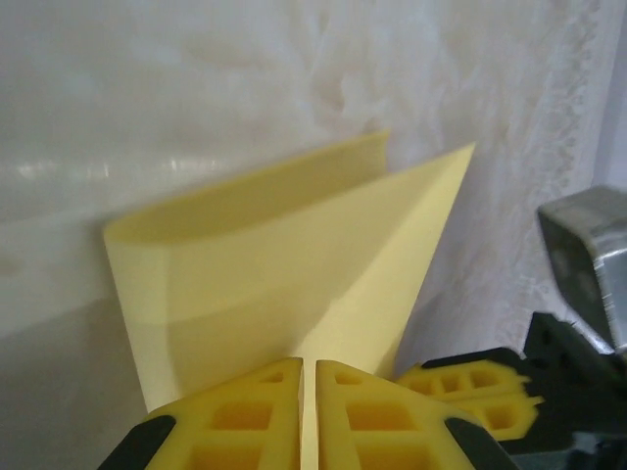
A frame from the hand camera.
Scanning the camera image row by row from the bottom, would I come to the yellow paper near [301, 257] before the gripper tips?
No.
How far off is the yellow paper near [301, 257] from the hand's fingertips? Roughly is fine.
3 centimetres.
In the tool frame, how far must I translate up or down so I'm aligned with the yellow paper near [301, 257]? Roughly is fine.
2 centimetres up.
